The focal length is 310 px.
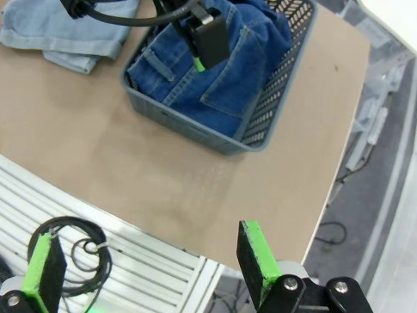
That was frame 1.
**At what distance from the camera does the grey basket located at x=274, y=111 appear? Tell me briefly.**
Estimated at 441 mm.

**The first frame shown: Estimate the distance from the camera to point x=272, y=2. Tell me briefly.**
Depth: 519 mm.

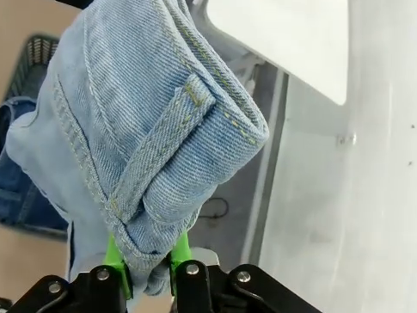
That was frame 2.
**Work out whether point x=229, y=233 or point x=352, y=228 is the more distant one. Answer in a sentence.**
It's point x=229, y=233.

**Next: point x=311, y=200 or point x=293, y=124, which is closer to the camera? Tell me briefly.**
Point x=311, y=200, it seems.

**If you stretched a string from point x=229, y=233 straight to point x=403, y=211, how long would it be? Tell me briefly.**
Estimated: 991 mm.

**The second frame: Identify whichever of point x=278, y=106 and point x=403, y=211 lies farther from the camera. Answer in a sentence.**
My answer is point x=278, y=106.

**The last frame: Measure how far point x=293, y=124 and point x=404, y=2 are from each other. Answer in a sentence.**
It comes to 1021 mm.

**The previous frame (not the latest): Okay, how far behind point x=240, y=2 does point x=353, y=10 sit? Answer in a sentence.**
Point x=353, y=10 is 1116 mm farther back.

